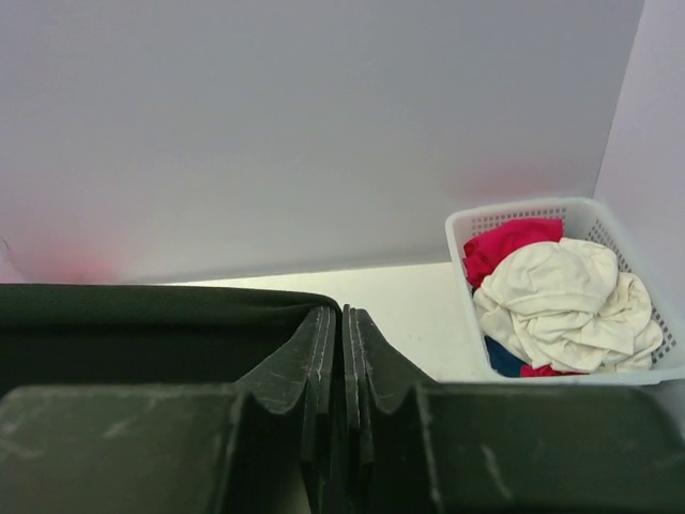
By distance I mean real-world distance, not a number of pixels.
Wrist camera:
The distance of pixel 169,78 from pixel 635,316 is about seventy-four centimetres.
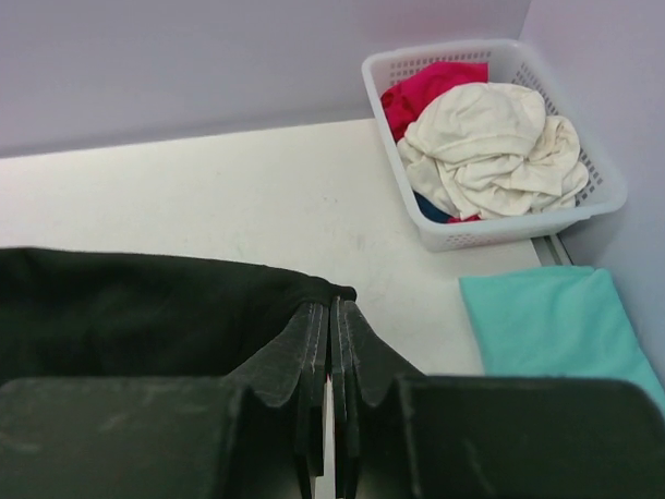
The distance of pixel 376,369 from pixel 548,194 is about fifty-three centimetres.
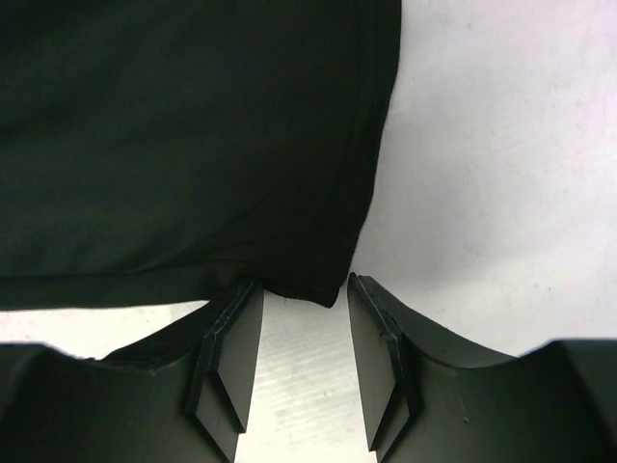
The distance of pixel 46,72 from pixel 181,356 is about eleven centimetres.
